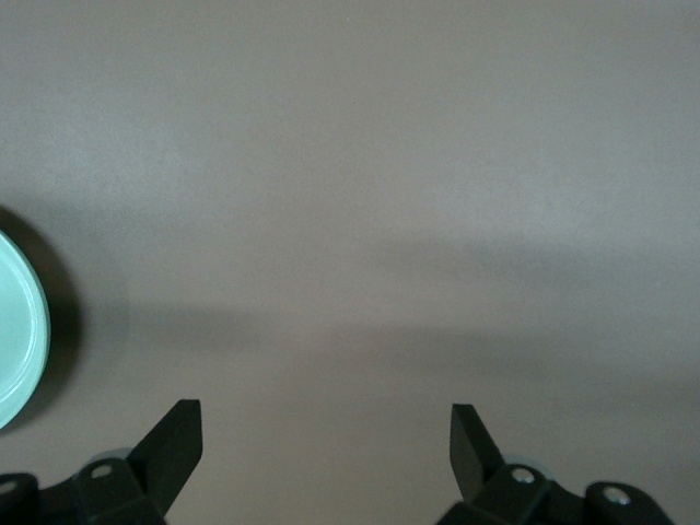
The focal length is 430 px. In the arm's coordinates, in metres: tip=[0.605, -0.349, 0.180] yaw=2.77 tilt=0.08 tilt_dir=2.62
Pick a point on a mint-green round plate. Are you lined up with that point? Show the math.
Mint-green round plate: pixel (23, 300)
Going straight down, the gripper lands at: (322, 322)
Offset right in the image ≈ -0.226 m
Offset up in the image ≈ 0.028 m
Image right, in the arm's axes = (cos(yaw), sin(yaw)) = (cos(2.77), sin(2.77)) = (-0.932, 0.363)
Image up, in the arm's axes = (-sin(yaw), cos(yaw)) = (-0.363, -0.932)
Move = offset right · image right + offset up · image up = -0.226 · (-0.932, 0.363) + 0.028 · (-0.363, -0.932) = (0.200, -0.108) m
Target = tip + move = (0.605, -0.349) + (0.200, -0.108) = (0.805, -0.457) m
Length of the move = √(0.200² + (-0.108)²) = 0.227 m
Lined up (within 0.02 m)? 0.227 ≥ 0.02, so no
